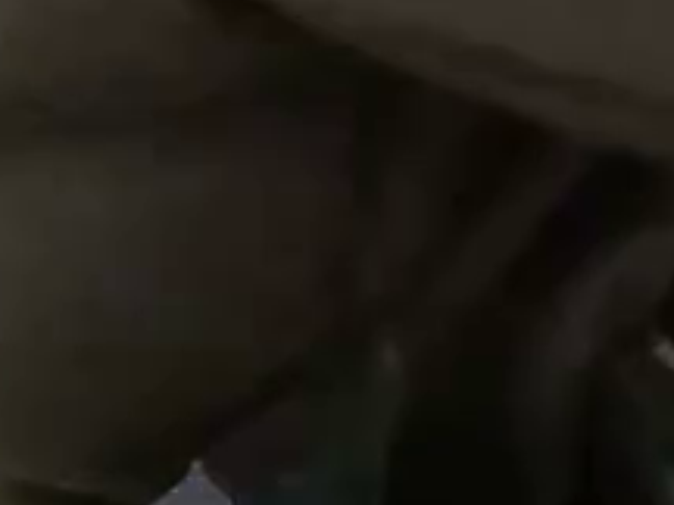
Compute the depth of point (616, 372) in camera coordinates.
3.8 inches
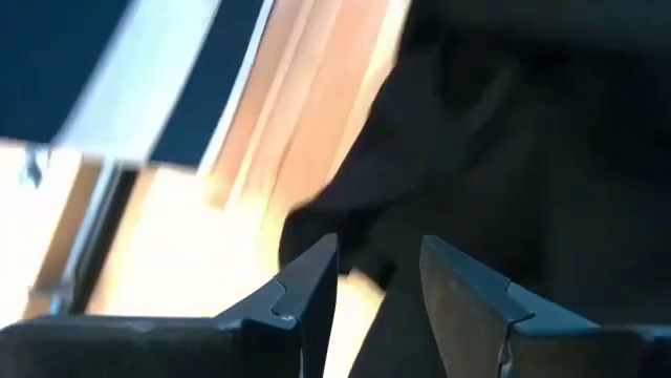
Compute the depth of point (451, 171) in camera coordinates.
9.4 inches
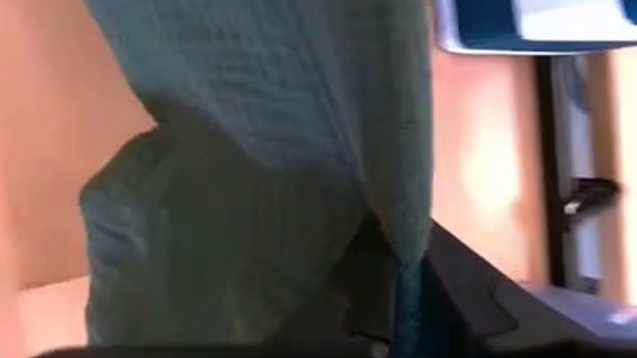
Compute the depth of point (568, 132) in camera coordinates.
16.8 inches
